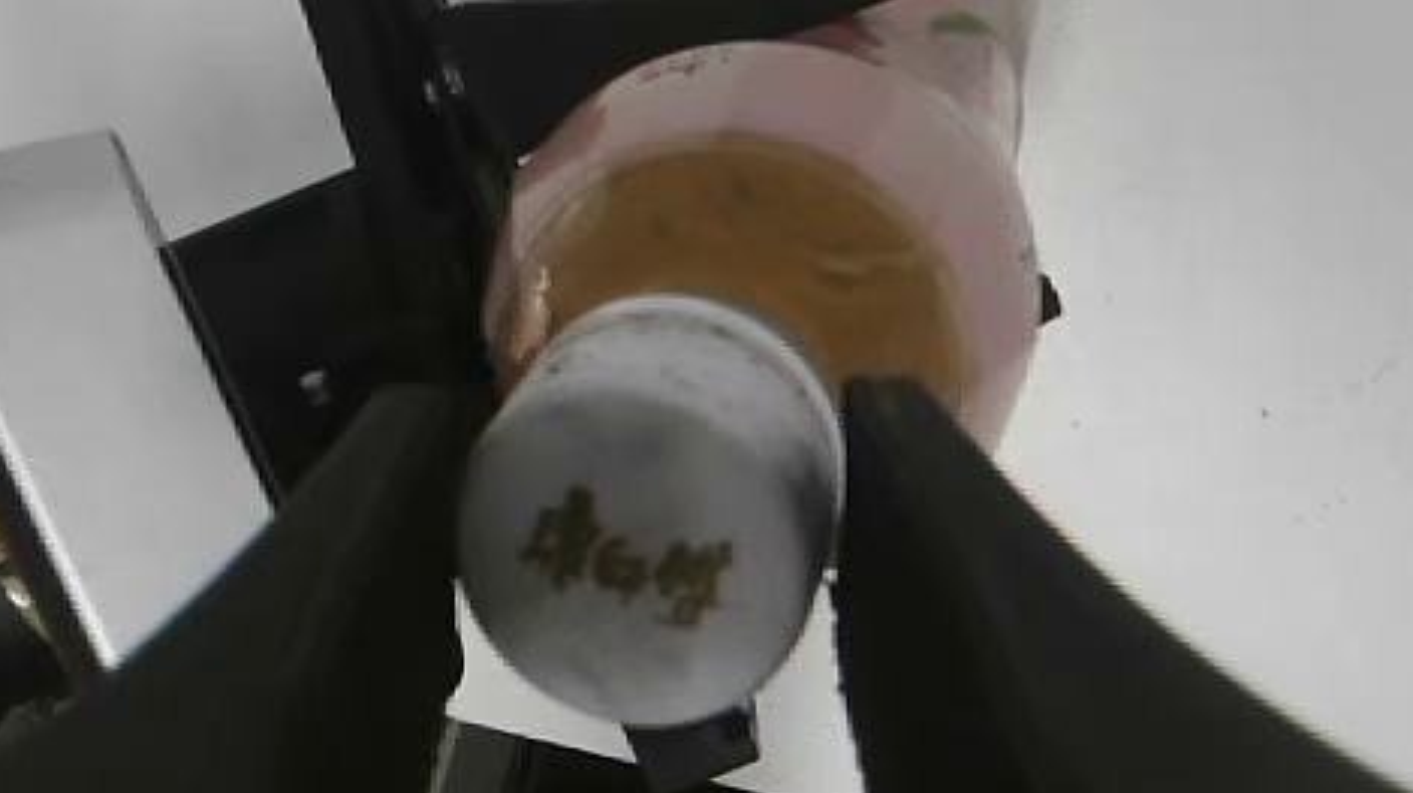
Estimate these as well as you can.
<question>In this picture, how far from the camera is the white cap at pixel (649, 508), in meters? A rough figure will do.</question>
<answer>approximately 0.11 meters</answer>
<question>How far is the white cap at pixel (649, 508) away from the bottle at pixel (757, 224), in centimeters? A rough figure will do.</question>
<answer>approximately 5 centimeters</answer>
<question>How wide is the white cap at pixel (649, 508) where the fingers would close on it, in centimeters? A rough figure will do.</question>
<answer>approximately 3 centimeters</answer>
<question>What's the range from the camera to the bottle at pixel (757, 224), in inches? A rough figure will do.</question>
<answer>approximately 6 inches</answer>
